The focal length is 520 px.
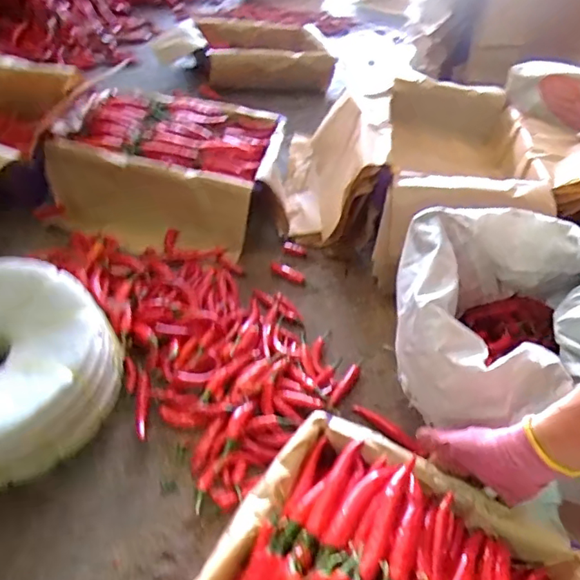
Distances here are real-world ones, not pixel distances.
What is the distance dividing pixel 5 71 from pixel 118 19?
126.0 centimetres

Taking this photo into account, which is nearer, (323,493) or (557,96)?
(323,493)

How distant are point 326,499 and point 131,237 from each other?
0.84 metres

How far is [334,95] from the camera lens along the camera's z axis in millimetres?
2169

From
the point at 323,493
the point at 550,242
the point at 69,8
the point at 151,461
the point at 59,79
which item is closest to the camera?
the point at 323,493

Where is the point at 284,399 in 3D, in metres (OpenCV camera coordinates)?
(-0.009, 0.175, 0.827)

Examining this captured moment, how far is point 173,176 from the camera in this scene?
45.50 inches

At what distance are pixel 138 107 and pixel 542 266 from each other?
3.447 ft

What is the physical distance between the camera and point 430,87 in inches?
57.75

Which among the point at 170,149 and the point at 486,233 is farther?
the point at 170,149

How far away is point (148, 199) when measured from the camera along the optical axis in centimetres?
117.1

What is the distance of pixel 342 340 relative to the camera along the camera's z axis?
100.2 cm

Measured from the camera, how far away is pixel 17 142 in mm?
1219

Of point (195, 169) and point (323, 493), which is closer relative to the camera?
point (323, 493)

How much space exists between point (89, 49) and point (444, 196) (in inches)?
67.52

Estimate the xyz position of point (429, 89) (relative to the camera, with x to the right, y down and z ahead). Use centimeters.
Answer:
(39.5, -56.6, 146.1)

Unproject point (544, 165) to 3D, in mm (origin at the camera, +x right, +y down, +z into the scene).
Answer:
(563, -275, 1143)

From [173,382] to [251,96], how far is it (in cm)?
133.0

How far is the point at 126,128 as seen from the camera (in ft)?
4.29

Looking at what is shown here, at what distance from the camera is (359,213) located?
1172mm

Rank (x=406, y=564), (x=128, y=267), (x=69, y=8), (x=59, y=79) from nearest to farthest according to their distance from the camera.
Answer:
(x=406, y=564) → (x=128, y=267) → (x=59, y=79) → (x=69, y=8)

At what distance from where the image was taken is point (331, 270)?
120.0 cm

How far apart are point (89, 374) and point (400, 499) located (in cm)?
43.8
